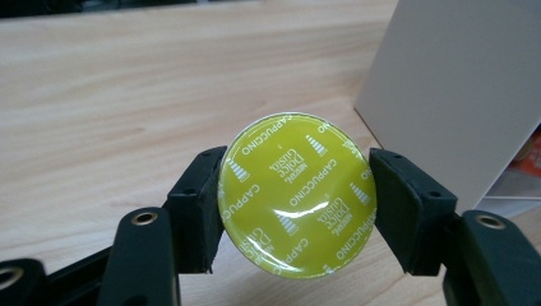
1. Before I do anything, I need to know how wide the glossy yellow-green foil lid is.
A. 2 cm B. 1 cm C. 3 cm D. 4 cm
D.
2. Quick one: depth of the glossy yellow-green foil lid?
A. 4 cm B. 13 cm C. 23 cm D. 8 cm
D.
